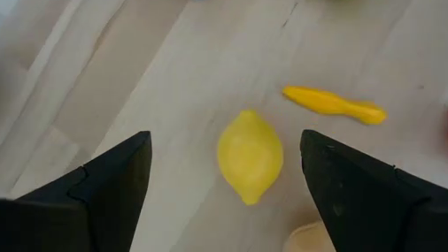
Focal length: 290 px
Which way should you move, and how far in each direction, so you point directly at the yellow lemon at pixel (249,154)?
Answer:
Roughly 24 millimeters right and 39 millimeters down.
